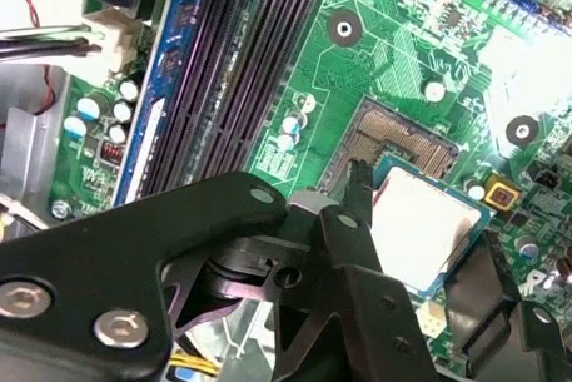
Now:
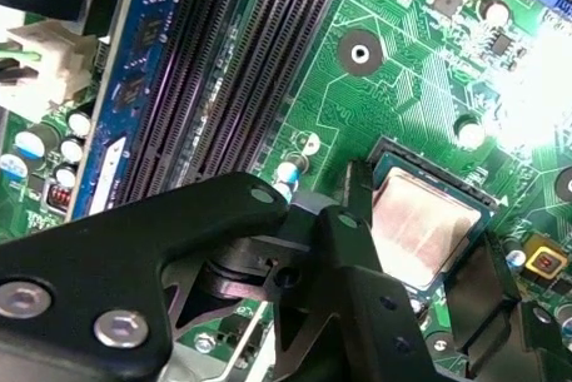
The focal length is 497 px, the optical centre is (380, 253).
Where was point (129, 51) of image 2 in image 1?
[170, 29]
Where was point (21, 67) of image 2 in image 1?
[90, 44]
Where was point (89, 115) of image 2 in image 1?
[138, 80]
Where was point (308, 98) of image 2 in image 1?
[305, 66]
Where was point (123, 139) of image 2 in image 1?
[163, 100]
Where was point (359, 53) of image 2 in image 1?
[344, 28]
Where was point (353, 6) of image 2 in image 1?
out of view
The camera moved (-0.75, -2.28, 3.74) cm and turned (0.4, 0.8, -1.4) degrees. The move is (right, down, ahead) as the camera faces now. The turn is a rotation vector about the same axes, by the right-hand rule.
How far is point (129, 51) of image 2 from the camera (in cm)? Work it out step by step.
Match in image 1: (170, 29)
Lens distortion: small
With the camera's turn undone = (170, 29) rotated by (-0.4, -0.8, 1.4) degrees = (168, 27)
Disparity in x = 168 − 129 = 39 px
Pixels from centre = 168 − 380 = -212 px
Depth = (focal length × move right − pixels from centre × move ahead) / disparity = (497 × (-0.75) − (-212) × 3.74) / 39 = (-372.75 − (-792.88)) / 39 = 420.13 / 39 = 10.8 cm
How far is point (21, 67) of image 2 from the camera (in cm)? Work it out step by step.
Match in image 1: (90, 44)
Lens distortion: small
With the camera's turn undone = (90, 44) rotated by (-0.4, -0.8, 1.4) degrees = (87, 39)
Disparity in x = 87 − 21 = 66 px
Pixels from centre = 87 − 380 = -293 px
Depth = (focal length × move right − pixels from centre × move ahead) / disparity = (497 × (-0.75) − (-293) × 3.74) / 66 = (-372.75 − (-1095.82)) / 66 = 723.07 / 66 = 11.0 cm
